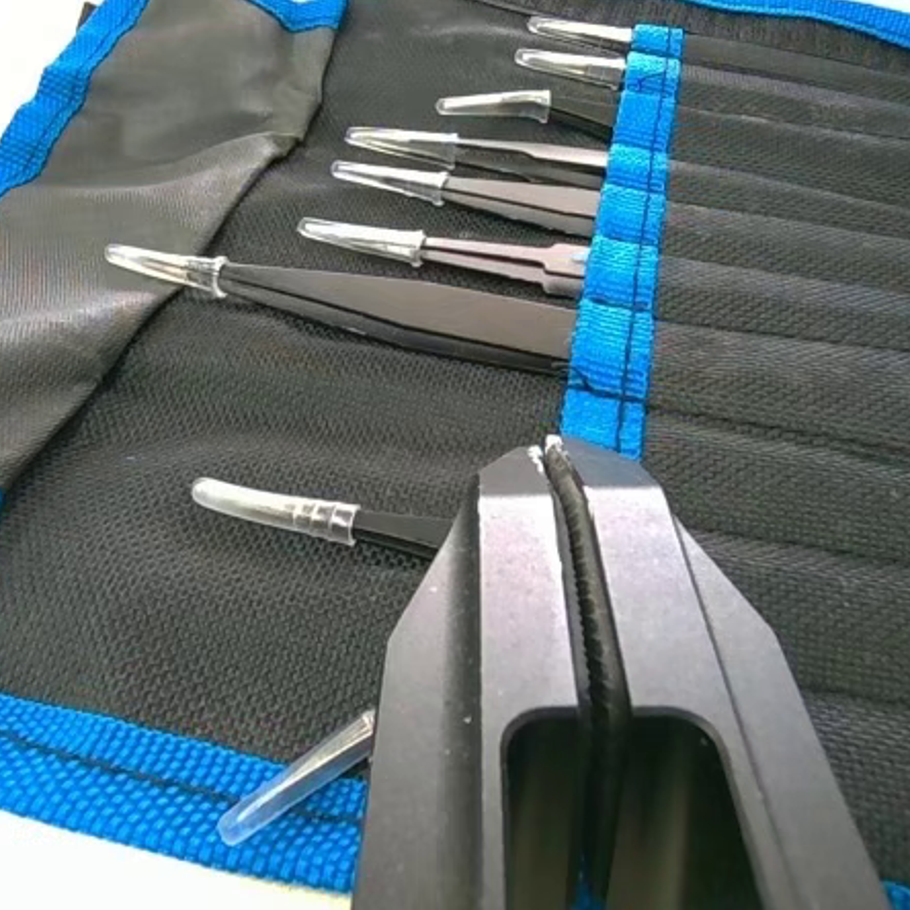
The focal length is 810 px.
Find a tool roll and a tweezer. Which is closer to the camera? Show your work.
Tool roll: pixel (849, 337), depth ≈ 14.7 cm
Tweezer: pixel (558, 208), depth ≈ 17.2 cm
Compare the depths: 14.7 < 17.2
Answer: tool roll
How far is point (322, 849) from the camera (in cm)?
9.2
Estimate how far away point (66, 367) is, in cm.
13.5
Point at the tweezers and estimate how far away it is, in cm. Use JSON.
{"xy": [425, 316], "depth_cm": 14.5}
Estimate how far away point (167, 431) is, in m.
0.13
